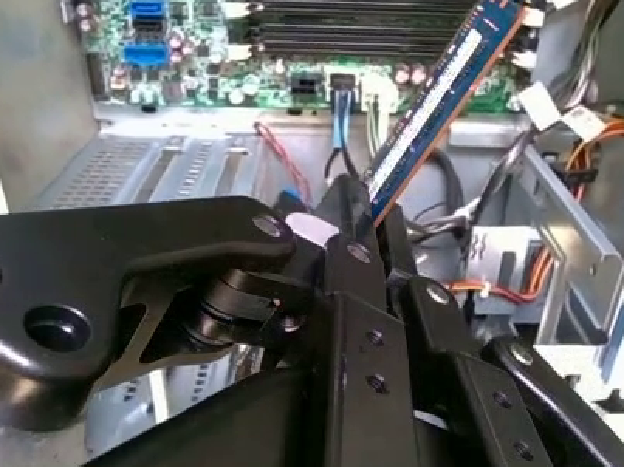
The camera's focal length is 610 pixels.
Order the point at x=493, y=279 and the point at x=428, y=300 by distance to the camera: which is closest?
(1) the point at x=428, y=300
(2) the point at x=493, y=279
1
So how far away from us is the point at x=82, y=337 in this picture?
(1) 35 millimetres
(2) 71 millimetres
2
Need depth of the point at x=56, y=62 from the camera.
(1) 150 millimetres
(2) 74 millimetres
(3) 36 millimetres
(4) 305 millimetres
4
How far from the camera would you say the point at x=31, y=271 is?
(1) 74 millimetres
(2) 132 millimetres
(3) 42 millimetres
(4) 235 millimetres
1
